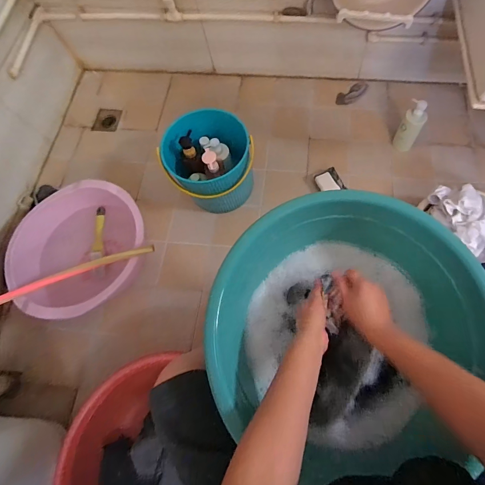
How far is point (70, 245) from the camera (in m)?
0.884
